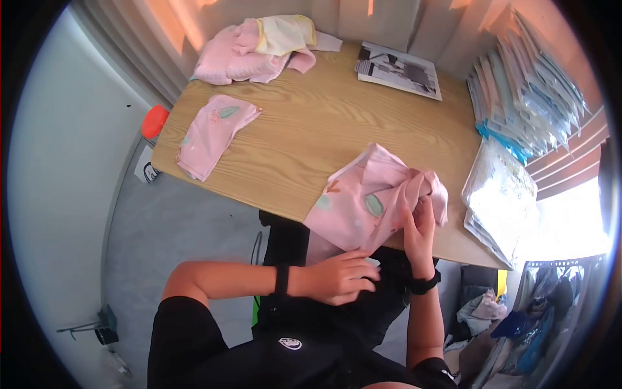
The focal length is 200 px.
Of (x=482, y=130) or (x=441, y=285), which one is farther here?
(x=441, y=285)

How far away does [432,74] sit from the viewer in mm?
472

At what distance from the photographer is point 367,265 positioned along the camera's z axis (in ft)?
1.060

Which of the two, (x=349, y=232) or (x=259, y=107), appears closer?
(x=349, y=232)

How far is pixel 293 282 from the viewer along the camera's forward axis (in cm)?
32.2

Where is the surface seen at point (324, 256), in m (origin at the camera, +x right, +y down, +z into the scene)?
(0.022, 0.149, 0.417)

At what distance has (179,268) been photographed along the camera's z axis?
0.272 meters

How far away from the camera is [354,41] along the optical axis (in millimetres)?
534

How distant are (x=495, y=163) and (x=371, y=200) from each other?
39.5 centimetres

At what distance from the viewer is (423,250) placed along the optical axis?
0.987 feet

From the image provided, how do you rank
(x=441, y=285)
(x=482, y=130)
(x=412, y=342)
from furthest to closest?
(x=441, y=285) > (x=482, y=130) > (x=412, y=342)

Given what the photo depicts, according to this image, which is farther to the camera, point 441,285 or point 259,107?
point 441,285

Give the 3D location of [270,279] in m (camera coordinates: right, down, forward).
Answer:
(-0.075, 0.159, 0.312)

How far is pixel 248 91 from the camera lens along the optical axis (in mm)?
495

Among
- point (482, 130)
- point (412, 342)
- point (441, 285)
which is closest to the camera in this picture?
point (412, 342)

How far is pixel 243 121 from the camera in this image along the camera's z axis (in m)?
0.447

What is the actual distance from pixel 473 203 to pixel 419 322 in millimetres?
289

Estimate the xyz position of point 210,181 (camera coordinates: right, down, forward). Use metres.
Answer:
(-0.240, -0.014, 0.420)

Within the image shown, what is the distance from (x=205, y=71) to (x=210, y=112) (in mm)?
147

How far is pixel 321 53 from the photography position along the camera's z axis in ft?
1.740

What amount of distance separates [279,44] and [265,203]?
427 millimetres

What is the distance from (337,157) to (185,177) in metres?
0.376

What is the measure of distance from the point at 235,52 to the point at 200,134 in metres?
0.268
